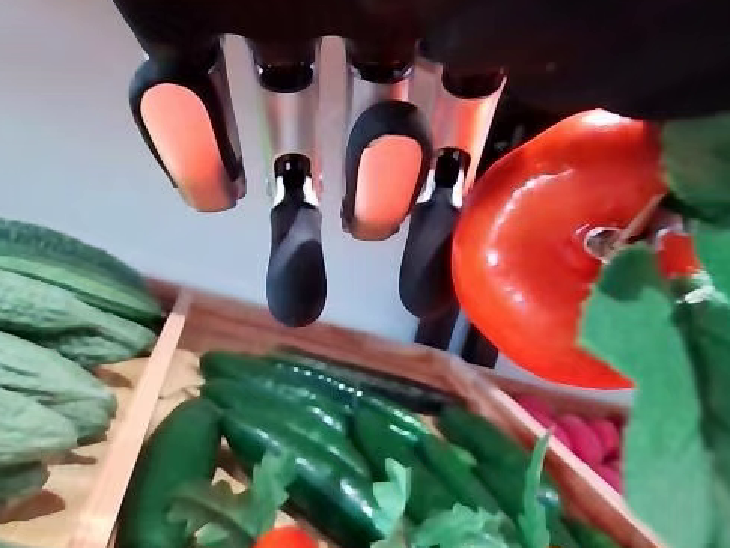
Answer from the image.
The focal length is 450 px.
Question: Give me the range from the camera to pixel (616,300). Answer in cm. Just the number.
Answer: 9.9

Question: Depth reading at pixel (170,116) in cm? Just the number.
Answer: 8.9

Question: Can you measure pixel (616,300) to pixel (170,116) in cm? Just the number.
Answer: 9.9

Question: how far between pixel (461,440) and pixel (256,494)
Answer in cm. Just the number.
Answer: 18.6

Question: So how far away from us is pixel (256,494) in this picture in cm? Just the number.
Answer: 21.5

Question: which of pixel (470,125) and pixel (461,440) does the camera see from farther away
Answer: pixel (461,440)

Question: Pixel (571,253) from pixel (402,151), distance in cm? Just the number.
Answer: 4.4

